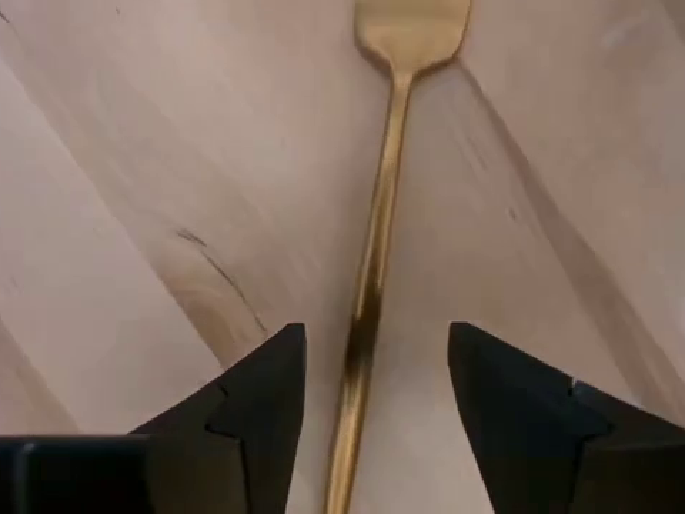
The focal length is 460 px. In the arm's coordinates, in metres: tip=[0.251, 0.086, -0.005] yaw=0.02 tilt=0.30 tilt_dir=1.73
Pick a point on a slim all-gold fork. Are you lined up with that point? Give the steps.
Slim all-gold fork: at (380, 214)
Spot straight below the gripper: (383, 330)
Offset right in the picture ≈ -0.001 m
Offset up in the picture ≈ 0.029 m
Picture right, in the arm's axes = (cos(yaw), sin(yaw)) = (cos(0.02), sin(0.02)) = (1.000, 0.020)
Picture up, in the arm's axes = (-sin(yaw), cos(yaw)) = (-0.020, 1.000)
Move = offset right × picture right + offset up × picture up = -0.001 × (1.000, 0.020) + 0.029 × (-0.020, 1.000) = (-0.002, 0.029) m
New position = tip + move = (0.251, 0.086) + (-0.002, 0.029) = (0.249, 0.115) m
Distance to move = √((-0.002)² + 0.029²) = 0.029 m
Lined up (within 0.02 m)? 0.029 ≥ 0.02, so no
